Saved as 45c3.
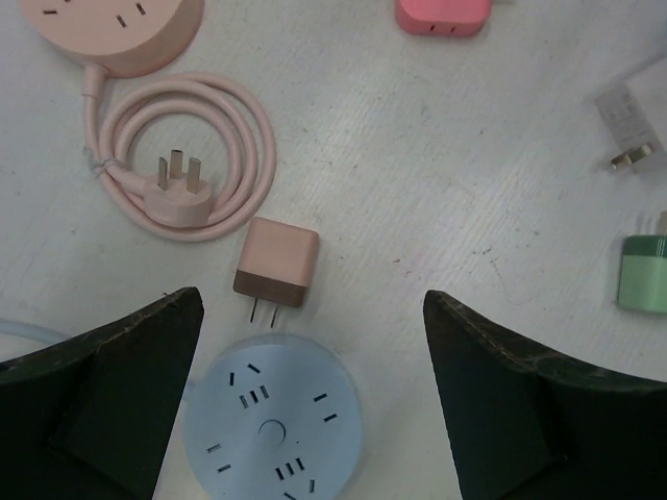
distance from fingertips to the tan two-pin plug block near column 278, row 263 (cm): 8
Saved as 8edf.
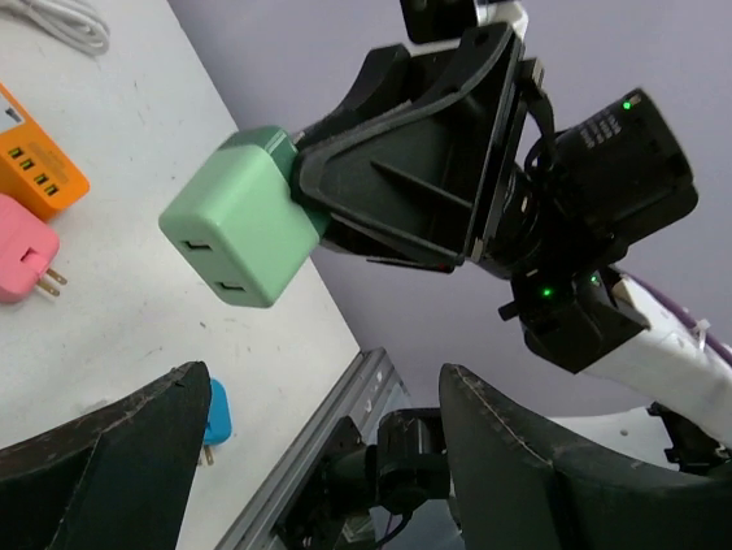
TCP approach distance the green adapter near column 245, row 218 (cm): 3
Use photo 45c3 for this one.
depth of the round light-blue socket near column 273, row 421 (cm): 23
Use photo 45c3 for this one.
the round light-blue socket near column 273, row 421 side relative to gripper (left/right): left
